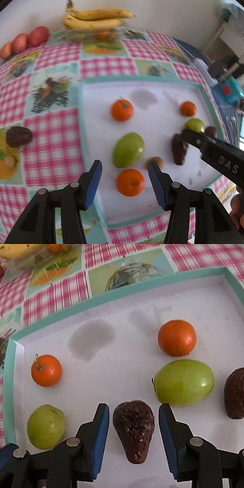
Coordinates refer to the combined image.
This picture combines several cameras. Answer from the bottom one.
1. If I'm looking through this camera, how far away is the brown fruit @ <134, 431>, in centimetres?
The depth is 13.2 centimetres.
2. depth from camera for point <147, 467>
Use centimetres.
It's about 14.4 centimetres away.
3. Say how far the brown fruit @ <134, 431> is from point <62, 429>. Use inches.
Estimated: 2.9 inches.
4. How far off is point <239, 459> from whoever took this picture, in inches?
Roughly 2.4 inches.
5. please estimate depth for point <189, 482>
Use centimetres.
I'd estimate 12.9 centimetres.
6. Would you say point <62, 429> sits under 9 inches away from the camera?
yes
